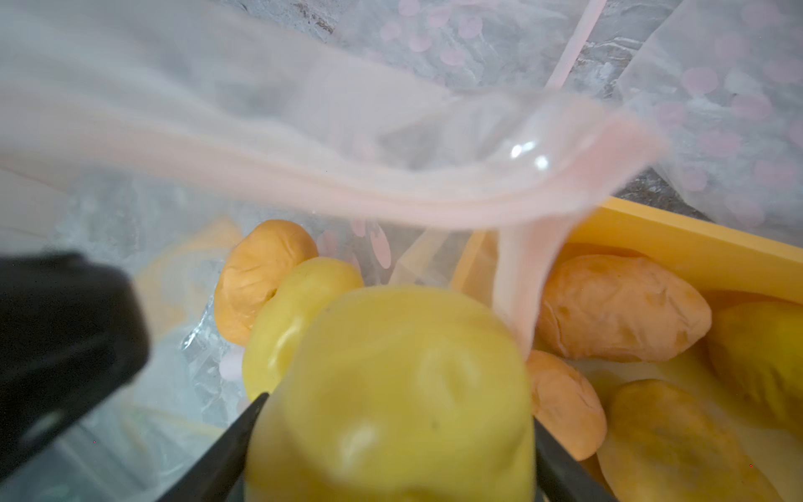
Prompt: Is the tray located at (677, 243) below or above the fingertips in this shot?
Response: above

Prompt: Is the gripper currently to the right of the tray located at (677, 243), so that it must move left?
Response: no

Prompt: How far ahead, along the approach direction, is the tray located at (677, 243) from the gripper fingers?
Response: approximately 84 mm

